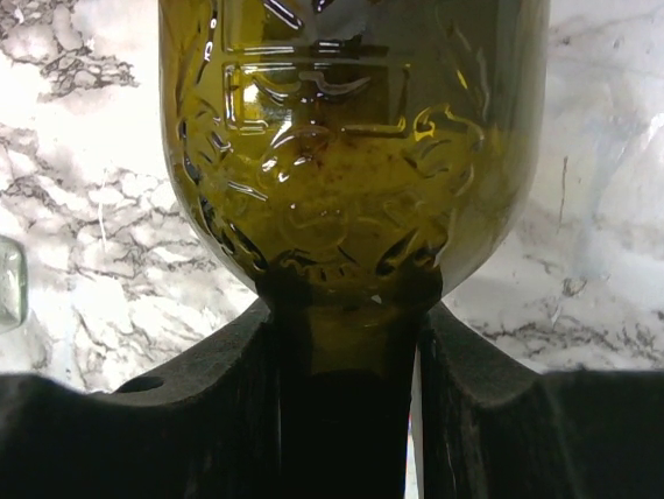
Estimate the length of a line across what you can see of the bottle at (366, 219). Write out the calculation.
Physical size: about 6.7 cm
Edges: (191, 219), (513, 219)
Apparent size = 513 - 191 = 322 px
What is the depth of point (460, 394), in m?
0.066
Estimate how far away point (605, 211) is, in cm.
16.8
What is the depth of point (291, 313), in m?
0.106
